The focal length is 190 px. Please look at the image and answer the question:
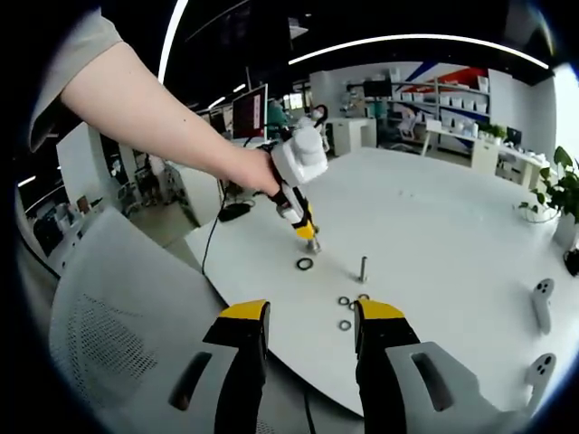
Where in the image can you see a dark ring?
[305,264]

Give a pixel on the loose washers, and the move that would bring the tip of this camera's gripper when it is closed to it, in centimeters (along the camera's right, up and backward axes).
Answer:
(344, 300), offset (5.6, -8.2, -16.4)

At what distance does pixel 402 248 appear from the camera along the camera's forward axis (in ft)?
1.216

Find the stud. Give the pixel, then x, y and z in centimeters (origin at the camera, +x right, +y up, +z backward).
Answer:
[364, 268], at (10.1, -8.6, -30.3)

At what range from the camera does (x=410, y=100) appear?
12.271ft

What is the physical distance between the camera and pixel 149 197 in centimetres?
323.4

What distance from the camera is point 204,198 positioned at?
1948 millimetres

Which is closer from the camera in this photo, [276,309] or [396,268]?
[276,309]

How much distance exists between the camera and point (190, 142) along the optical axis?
0.183 metres

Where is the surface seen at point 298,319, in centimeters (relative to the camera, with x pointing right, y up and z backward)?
(-0.9, -16.2, -27.3)

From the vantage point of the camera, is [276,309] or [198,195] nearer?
[276,309]

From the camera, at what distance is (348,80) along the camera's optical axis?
14.497 ft

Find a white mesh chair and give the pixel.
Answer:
(118, 307)

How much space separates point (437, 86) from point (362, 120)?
2.555 m

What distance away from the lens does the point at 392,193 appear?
585 millimetres

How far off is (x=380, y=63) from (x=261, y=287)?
19.357 feet

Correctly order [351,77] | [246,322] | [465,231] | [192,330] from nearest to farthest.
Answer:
[246,322]
[192,330]
[465,231]
[351,77]

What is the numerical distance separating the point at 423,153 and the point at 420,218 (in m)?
2.692

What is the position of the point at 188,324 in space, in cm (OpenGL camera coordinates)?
(-20.8, -19.3, -26.1)

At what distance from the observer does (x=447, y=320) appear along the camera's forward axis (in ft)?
0.680

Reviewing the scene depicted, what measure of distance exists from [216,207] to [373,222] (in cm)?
200.9
